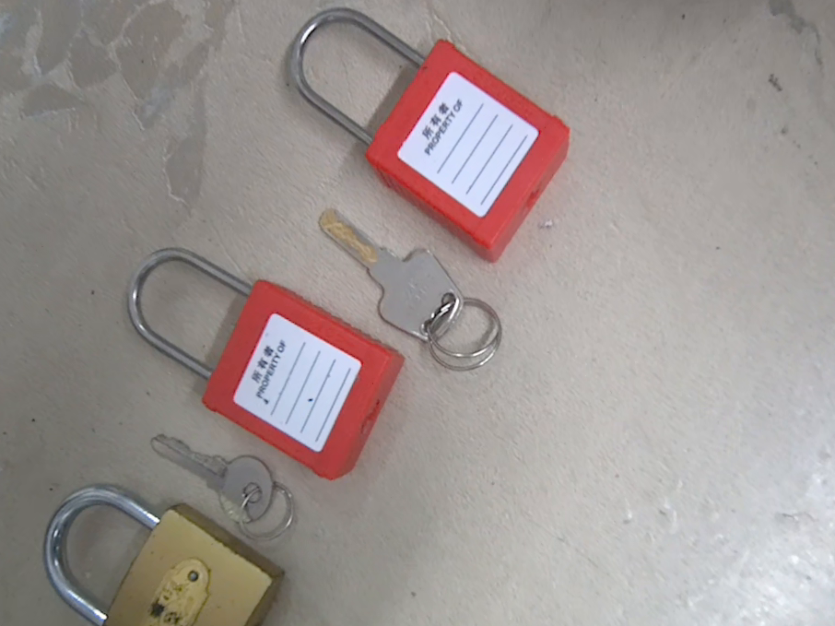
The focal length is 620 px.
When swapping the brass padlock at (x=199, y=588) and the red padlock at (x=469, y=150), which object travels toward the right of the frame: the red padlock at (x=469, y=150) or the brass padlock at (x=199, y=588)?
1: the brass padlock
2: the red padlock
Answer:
1
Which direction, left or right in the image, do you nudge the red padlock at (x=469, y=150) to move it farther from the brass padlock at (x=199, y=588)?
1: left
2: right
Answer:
2
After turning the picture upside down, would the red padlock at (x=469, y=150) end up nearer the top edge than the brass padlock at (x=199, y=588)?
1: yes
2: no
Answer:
2
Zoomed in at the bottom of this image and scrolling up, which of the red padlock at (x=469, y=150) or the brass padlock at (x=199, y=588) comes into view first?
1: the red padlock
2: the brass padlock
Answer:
2
